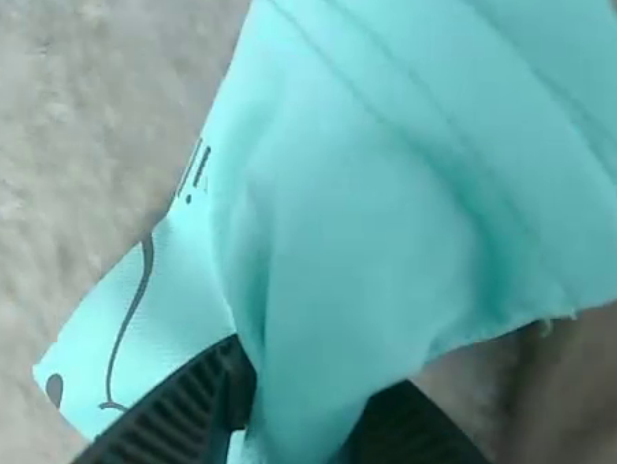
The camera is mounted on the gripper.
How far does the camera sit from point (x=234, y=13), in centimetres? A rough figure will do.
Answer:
about 20 cm
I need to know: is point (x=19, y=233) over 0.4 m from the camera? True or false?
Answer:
false
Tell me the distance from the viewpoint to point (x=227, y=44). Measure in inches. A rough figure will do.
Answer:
about 8 in
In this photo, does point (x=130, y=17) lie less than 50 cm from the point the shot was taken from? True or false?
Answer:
true
